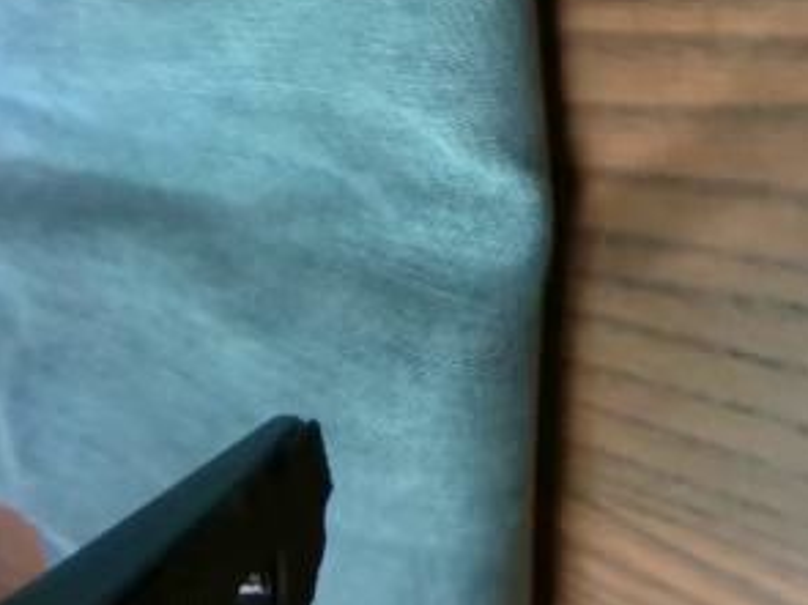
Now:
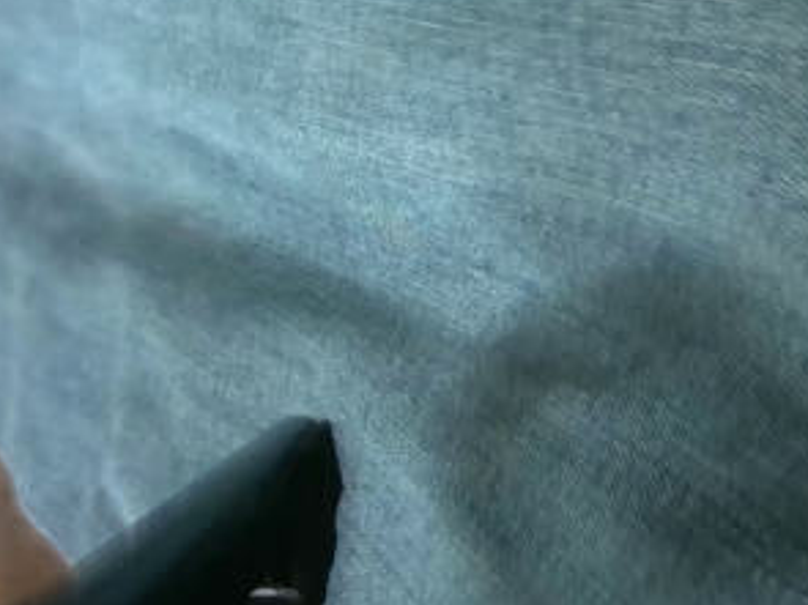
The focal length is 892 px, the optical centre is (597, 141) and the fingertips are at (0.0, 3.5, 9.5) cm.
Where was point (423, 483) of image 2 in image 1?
[210, 311]
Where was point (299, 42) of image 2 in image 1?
[70, 6]
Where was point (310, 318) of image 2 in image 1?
[122, 221]
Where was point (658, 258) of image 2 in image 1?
[323, 119]
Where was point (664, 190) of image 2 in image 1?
[314, 70]
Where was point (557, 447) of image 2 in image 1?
[302, 259]
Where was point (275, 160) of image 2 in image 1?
[76, 105]
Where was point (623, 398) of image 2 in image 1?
[338, 214]
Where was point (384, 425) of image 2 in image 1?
[179, 280]
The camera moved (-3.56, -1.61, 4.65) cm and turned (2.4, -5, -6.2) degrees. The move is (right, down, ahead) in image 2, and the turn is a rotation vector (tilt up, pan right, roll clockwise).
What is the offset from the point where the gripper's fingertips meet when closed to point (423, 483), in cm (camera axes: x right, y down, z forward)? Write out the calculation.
In image 1: (210, 311)
Lens distortion: small
Without the rotation = (210, 311) rotated by (-2.4, 5, 6.2) degrees = (279, 306)
Disparity in y = 306 − 483 = -177 px
Pixels from centre = 306 − 141 = 165 px
Depth = (focal length × move down − pixels from centre × move ahead) / disparity = (892 × (-1.61) − 165 × 4.65) / (-177) = (-1436.12 − 767.25) / (-177) = -2203.37 / (-177) = 12.4 cm
Right of the camera = (x − centre x) × depth / focal length = (423 − 597) × 12.4 / 892 = -2.4 cm
Down from the camera = (y − centre y) × depth / focal length = (483 − 141) × 12.4 / 892 = 4.8 cm
Offset = (right, down, depth) − fingertips = (-2.4, 4.8, 12.4) − (0.0, 3.5, 9.5) = (-2.4, 1.3, 2.9) cm
Would closing now pinch that exact spot? no
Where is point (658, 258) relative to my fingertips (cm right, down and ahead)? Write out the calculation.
In image 1: (323, 119)
Lens distortion: small
Without the rotation = (323, 119) rotated by (-2.4, 5, 6.2) degrees = (408, 132)
Disparity in x = 408 − 658 = -250 px
Pixels from centre = 408 − 597 = -189 px
Depth = (focal length × move right − pixels from centre × move ahead) / disparity = (892 × (-3.56) − (-189) × 4.65) / (-250) = (-3175.52 − (-878.85)) / (-250) = -2296.67 / (-250) = 9.2 cm
Right of the camera = (x − centre x) × depth / focal length = (658 − 597) × 9.2 / 892 = 0.6 cm
Down from the camera = (y − centre y) × depth / focal length = (258 − 141) × 9.2 / 892 = 1.2 cm
Offset = (right, down, depth) − fingertips = (0.6, 1.2, 9.2) − (0.0, 3.5, 9.5) = (0.6, -2.3, -0.3) cm
Would closing now pinch that exact spot? no
